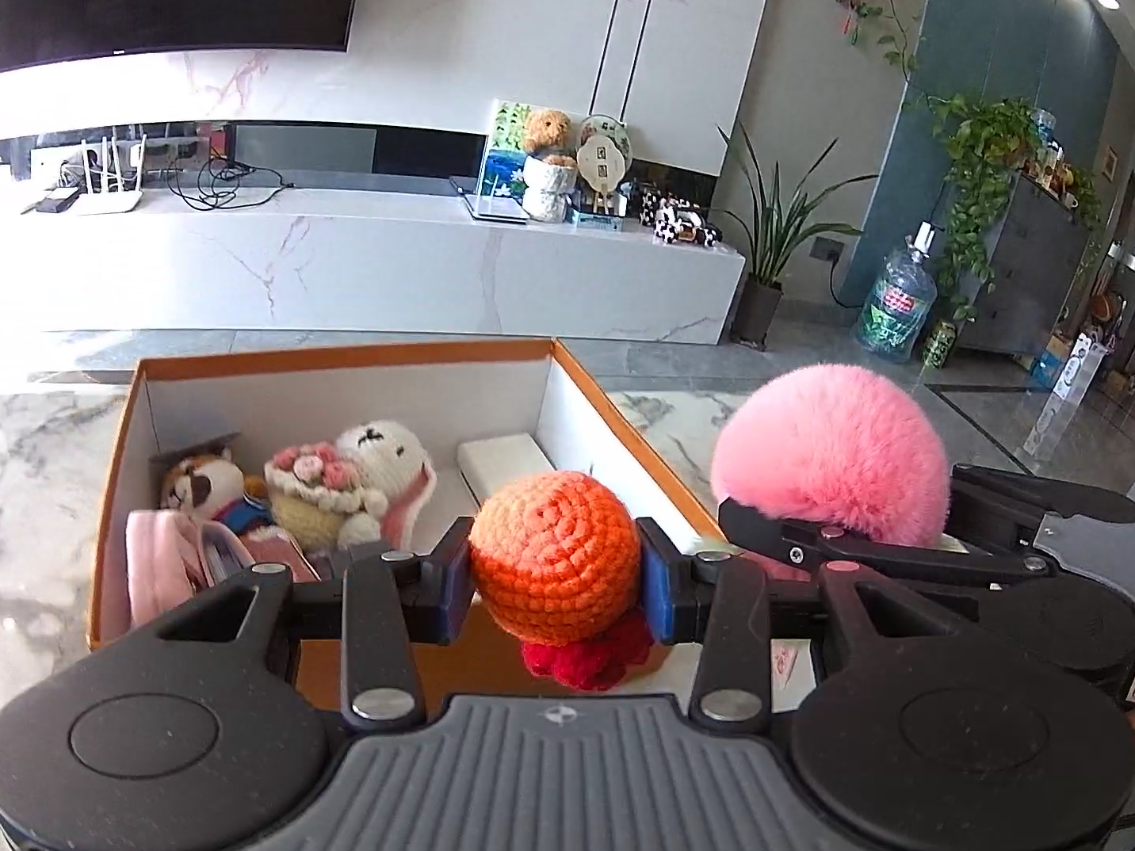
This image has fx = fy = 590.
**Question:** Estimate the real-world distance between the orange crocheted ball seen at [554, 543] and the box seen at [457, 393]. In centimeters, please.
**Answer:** Approximately 30.7 centimeters.

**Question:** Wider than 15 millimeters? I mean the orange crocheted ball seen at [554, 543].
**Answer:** Yes.

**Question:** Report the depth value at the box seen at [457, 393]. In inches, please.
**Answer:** Approximately 16.5 inches.

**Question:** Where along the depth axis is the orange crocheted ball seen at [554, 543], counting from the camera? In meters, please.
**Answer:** Approximately 0.122 meters.

